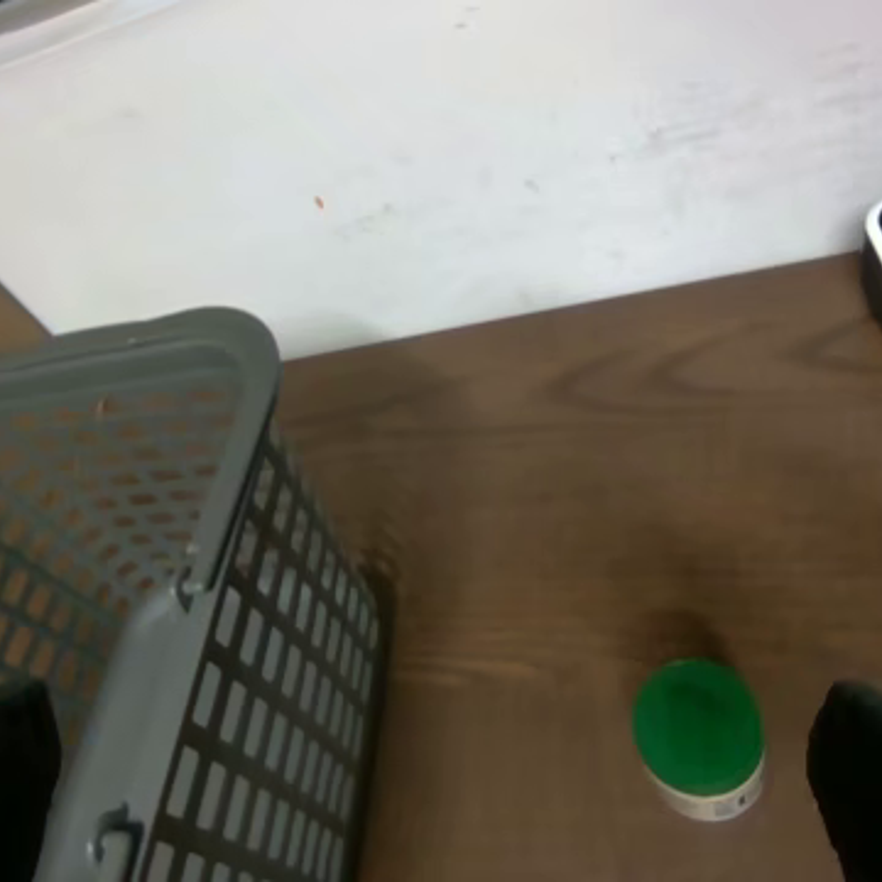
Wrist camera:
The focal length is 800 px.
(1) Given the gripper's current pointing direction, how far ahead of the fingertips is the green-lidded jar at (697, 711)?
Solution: Roughly 24.1 cm.
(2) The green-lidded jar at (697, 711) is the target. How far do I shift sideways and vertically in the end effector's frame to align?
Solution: In the tool frame, pointing the fingers straight at the green-lidded jar at (697, 711) calls for a shift of 14.1 cm to the right and 23.7 cm down.
